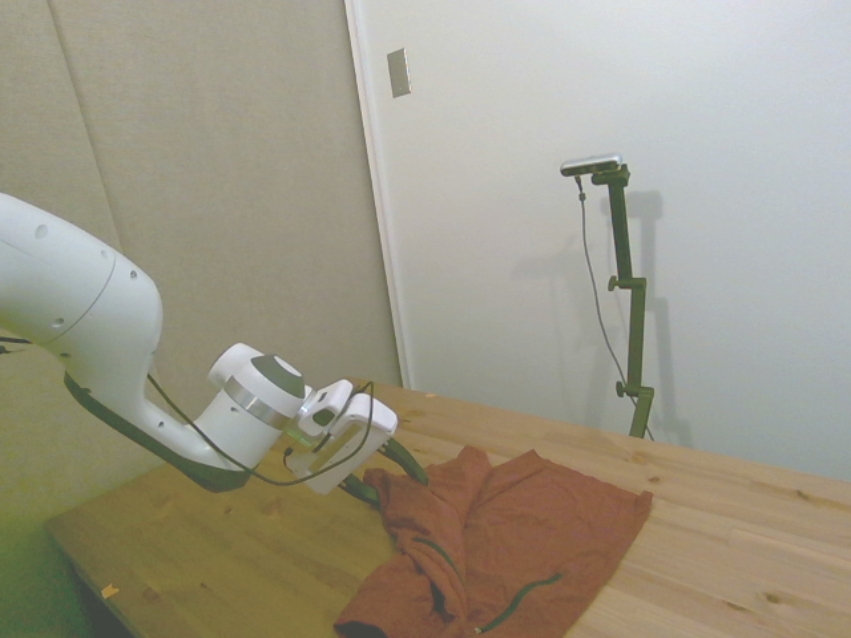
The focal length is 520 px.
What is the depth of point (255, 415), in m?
0.636
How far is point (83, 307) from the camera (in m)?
0.453
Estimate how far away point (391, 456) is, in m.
0.768
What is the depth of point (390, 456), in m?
0.768
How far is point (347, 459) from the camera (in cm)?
77.7
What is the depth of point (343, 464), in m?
0.783
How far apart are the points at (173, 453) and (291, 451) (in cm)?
23.8
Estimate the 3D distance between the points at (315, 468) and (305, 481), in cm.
3.4
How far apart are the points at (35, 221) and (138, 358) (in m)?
0.150
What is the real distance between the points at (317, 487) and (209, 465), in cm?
23.3
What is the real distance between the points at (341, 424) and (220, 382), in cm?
17.7
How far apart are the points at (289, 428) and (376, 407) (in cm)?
12.7
